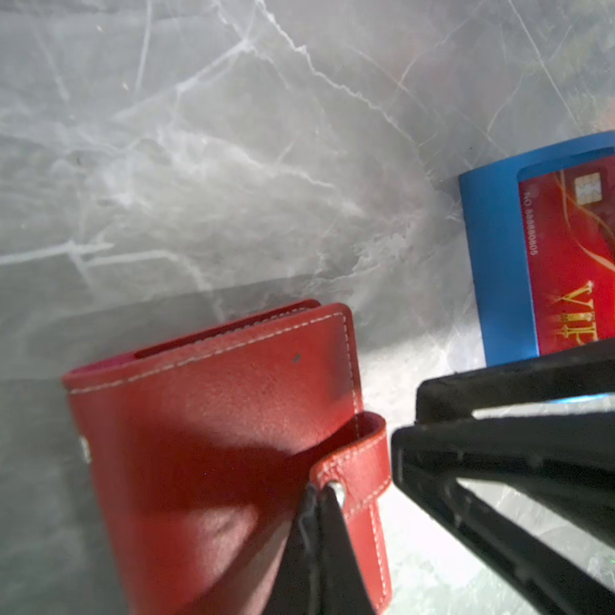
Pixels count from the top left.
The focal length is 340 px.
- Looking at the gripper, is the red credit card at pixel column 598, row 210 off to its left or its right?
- Right, judging by the image.
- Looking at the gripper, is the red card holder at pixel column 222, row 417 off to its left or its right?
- Left, judging by the image.
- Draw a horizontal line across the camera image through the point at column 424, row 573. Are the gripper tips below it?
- No.
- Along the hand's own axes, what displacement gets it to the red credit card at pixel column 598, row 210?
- Move the gripper 11.3 centimetres right, 5.7 centimetres up and 8.3 centimetres forward.
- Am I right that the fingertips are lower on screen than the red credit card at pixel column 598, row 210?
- Yes.
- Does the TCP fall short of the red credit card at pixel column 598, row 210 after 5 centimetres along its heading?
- yes
